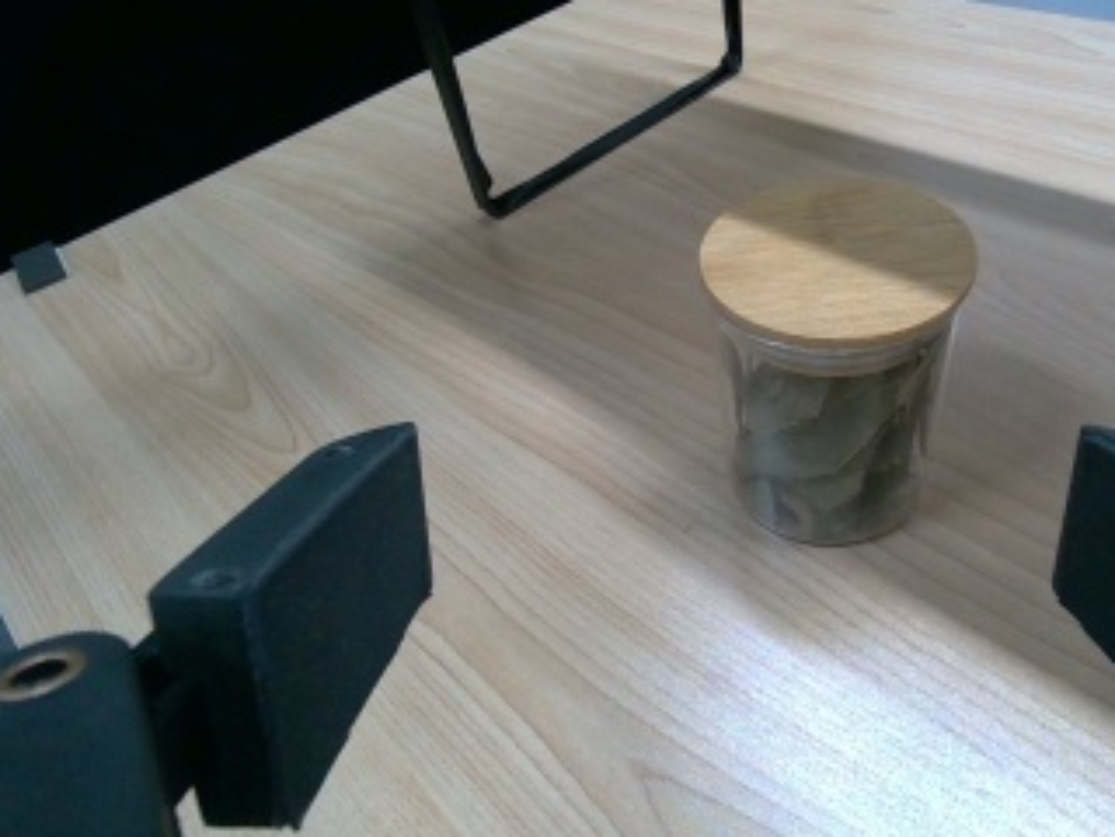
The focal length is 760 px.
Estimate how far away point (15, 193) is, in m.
0.546
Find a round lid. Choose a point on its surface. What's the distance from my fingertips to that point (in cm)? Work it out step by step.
Where the fingertips would meet: pixel (734, 461), depth ≈ 11.2 cm
Round lid: pixel (841, 256), depth ≈ 18.5 cm
Ahead = object depth - fingertip depth = 18.5 - 11.2 = 7.3 cm
Right of the fingertips ≈ 3.2 cm
Down from the fingertips ≈ -4.6 cm
Total distance = √(ahead² + right² + down²) = √(7.3² + 3.2² + (-4.6)²) = 9.2 cm
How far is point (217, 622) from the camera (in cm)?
6.1
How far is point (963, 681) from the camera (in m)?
0.195
